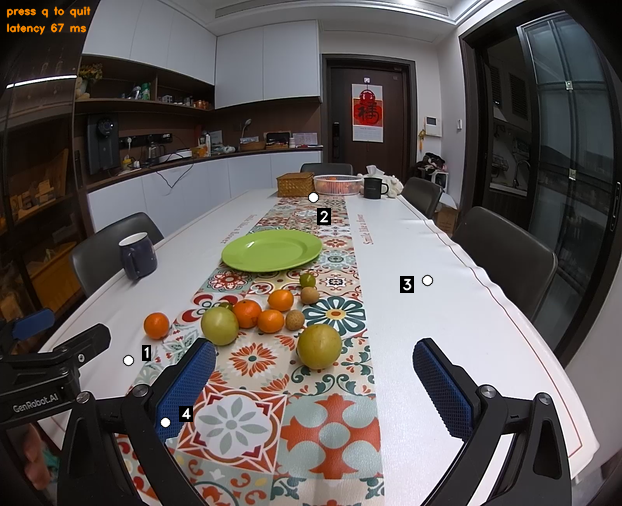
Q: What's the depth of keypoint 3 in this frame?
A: 41.9 centimetres
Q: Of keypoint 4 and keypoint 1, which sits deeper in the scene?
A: keypoint 1
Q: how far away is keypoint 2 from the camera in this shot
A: 110.0 centimetres
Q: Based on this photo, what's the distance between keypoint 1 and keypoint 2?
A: 100.7 centimetres
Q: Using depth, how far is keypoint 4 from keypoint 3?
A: 44.9 centimetres
